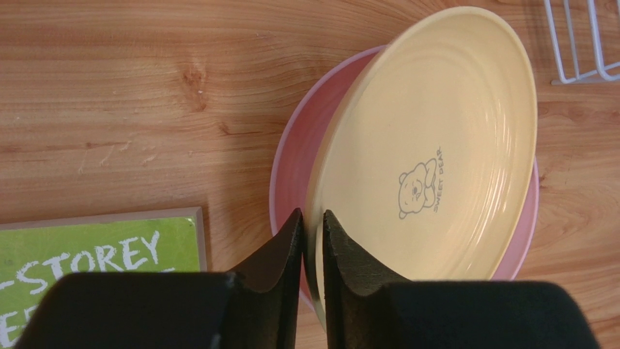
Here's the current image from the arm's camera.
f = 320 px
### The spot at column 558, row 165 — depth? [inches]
10.7 inches.

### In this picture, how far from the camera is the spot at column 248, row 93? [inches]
8.0 inches.

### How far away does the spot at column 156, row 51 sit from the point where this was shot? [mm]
188 millimetres.

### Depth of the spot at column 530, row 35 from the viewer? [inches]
10.2 inches.

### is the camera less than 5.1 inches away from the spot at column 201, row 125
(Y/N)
N.

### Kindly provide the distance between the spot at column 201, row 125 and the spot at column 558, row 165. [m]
0.296 metres.

